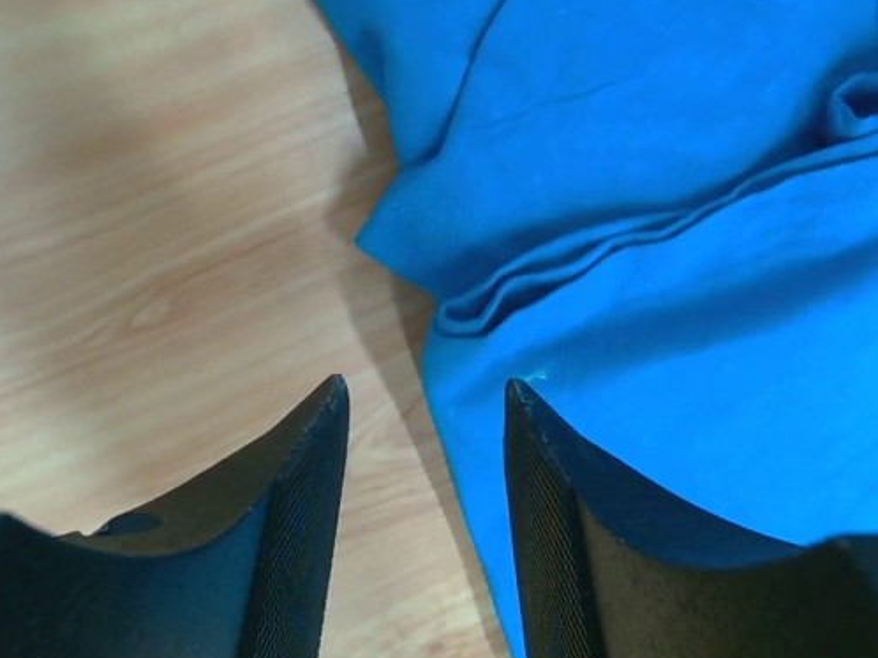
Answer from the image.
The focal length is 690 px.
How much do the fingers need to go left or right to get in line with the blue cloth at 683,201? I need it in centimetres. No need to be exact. 8 cm to the right, approximately.
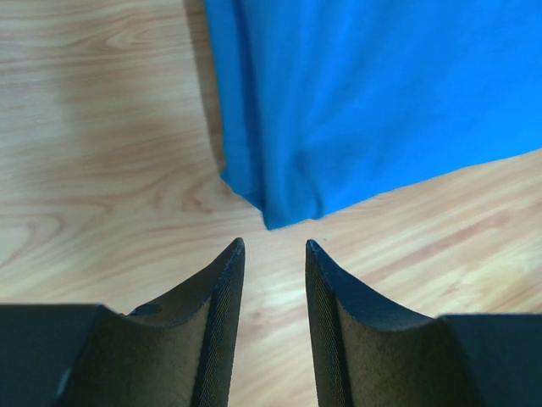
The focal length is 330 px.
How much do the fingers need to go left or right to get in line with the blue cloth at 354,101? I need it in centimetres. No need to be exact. 3 cm to the right, approximately.
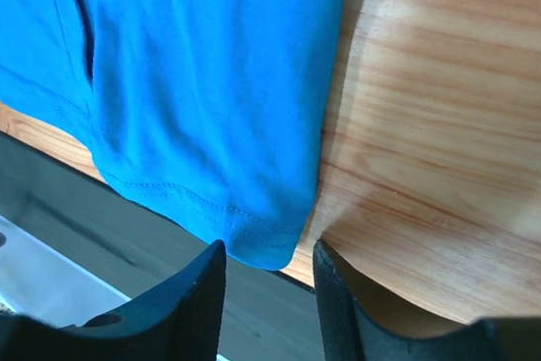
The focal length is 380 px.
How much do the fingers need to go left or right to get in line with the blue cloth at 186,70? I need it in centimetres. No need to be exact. 3 cm to the left, approximately.
